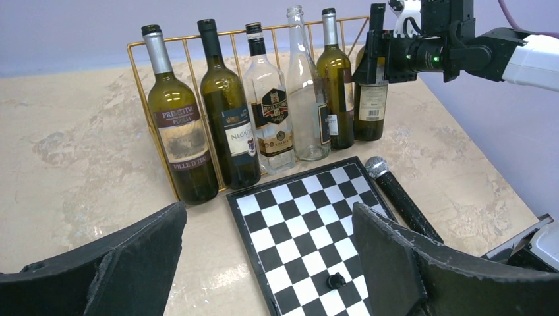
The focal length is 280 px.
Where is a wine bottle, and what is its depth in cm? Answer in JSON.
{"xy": [332, 64], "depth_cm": 57.7}
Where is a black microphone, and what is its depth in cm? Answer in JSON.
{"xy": [381, 174], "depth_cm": 62.6}
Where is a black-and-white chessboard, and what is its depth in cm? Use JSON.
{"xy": [292, 212], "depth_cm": 54.7}
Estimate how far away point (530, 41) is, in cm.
37.0
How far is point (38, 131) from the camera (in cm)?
53.6
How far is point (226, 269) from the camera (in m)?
0.483
